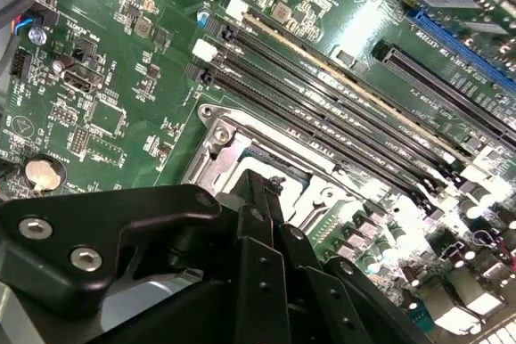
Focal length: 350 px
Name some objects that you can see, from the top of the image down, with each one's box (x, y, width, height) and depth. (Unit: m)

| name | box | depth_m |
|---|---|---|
| blue connector slot | [407, 10, 109, 83] | 0.148 |
| black expansion slot | [206, 18, 247, 157] | 0.150 |
| black expansion slot | [373, 43, 143, 106] | 0.157 |
| black RAM slot | [225, 53, 214, 135] | 0.178 |
| black expansion slot | [185, 64, 233, 132] | 0.178 |

